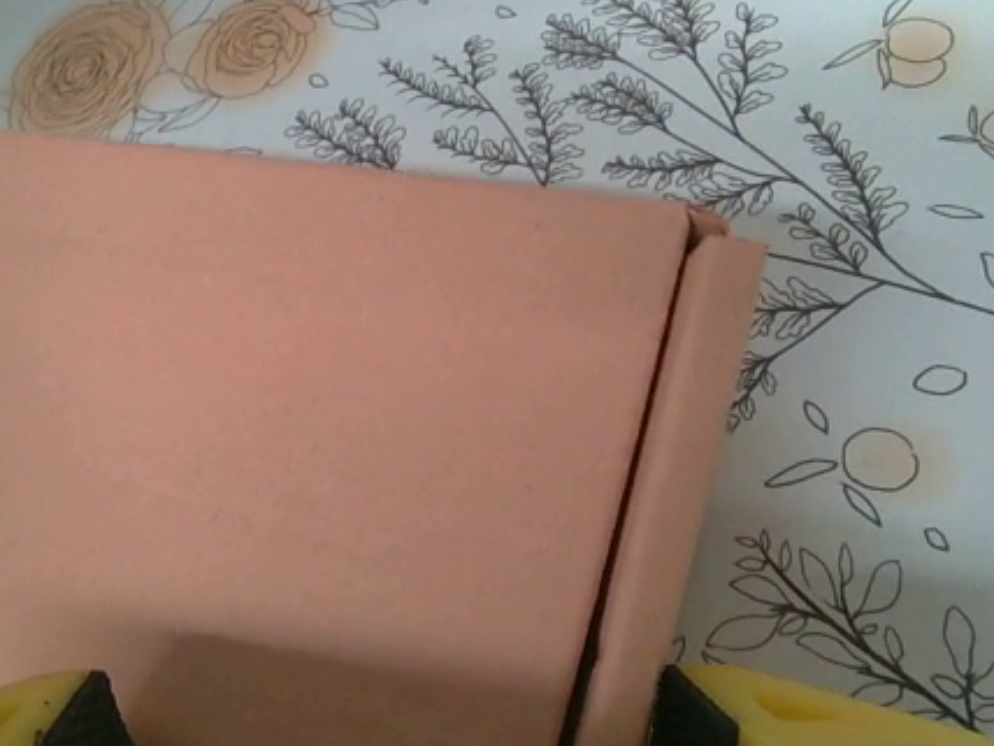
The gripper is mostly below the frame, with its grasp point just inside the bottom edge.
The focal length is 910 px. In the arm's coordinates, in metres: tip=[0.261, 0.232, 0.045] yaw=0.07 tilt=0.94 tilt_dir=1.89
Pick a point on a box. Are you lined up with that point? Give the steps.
Box: at (330, 454)
Going straight down, the gripper lands at: (387, 712)
Gap right in the picture ≈ -0.003 m
Gap up in the picture ≈ 0.026 m
Picture right, in the arm's axes = (cos(yaw), sin(yaw)) = (cos(0.07), sin(0.07)) = (0.998, 0.070)
Picture up, in the arm's axes = (-sin(yaw), cos(yaw)) = (-0.070, 0.998)
Move = gap right × picture right + gap up × picture up = -0.003 × (0.998, 0.070) + 0.026 × (-0.070, 0.998) = (-0.005, 0.026) m
Goal = tip + move = (0.261, 0.232) + (-0.005, 0.026) = (0.256, 0.258) m
Distance to move = √((-0.005)² + 0.026²) = 0.026 m
Lined up (within 0.02 m)? 0.026 ≥ 0.02, so no
